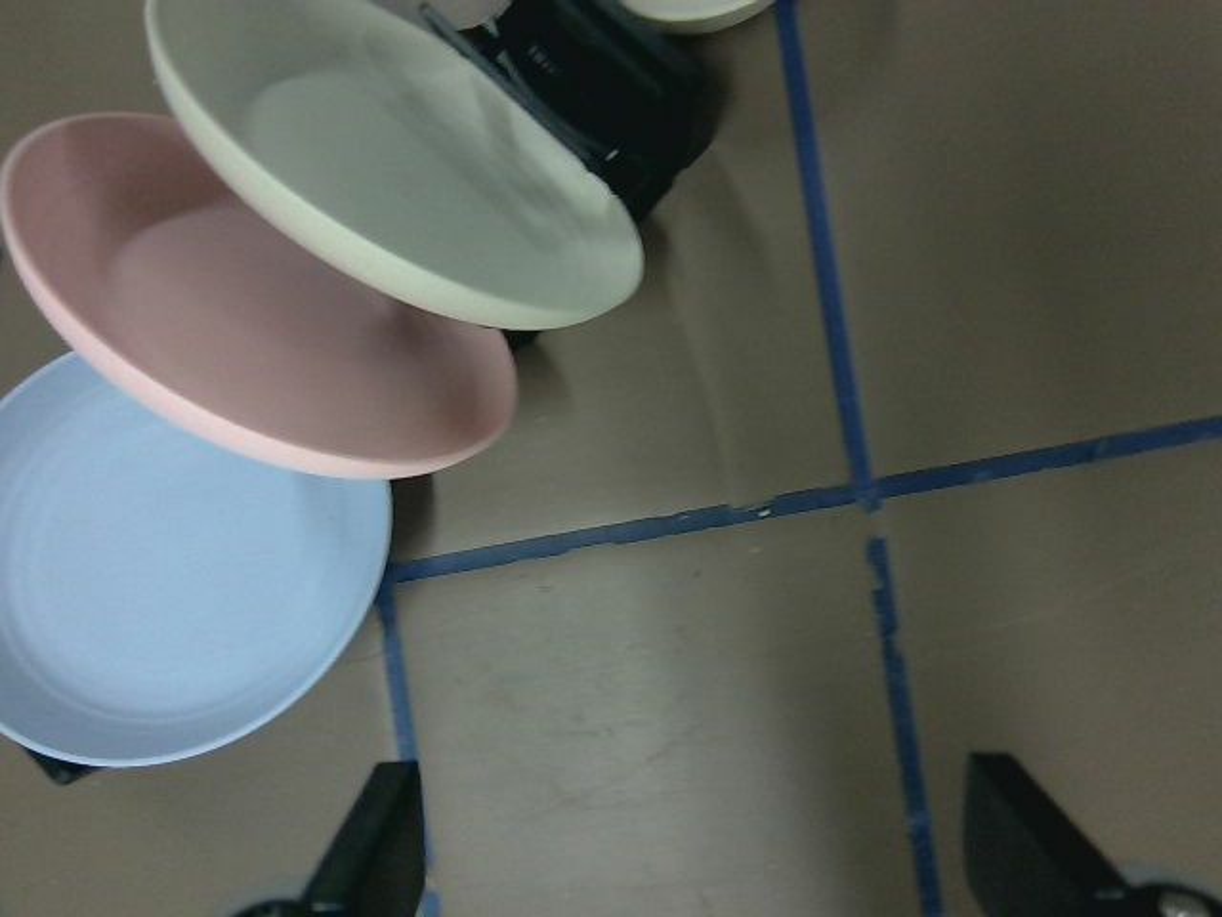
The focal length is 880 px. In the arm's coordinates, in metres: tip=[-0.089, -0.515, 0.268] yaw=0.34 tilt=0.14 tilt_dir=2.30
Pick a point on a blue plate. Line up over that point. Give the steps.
Blue plate: at (161, 574)
Spot straight below the gripper: (672, 592)
Gap right in the image ≈ -0.251 m
Gap up in the image ≈ 0.010 m
Image right, in the arm's axes = (cos(yaw), sin(yaw)) = (cos(0.34), sin(0.34)) = (0.943, 0.333)
Image up, in the arm's axes = (-sin(yaw), cos(yaw)) = (-0.333, 0.943)
Move = gap right × image right + gap up × image up = -0.251 × (0.943, 0.333) + 0.010 × (-0.333, 0.943) = (-0.240, -0.074) m
New position = tip + move = (-0.089, -0.515) + (-0.240, -0.074) = (-0.329, -0.589) m
Length of the move = √((-0.240)² + (-0.074)²) = 0.251 m
Already lined up (within 0.02 m)? 0.251 ≥ 0.02, so no
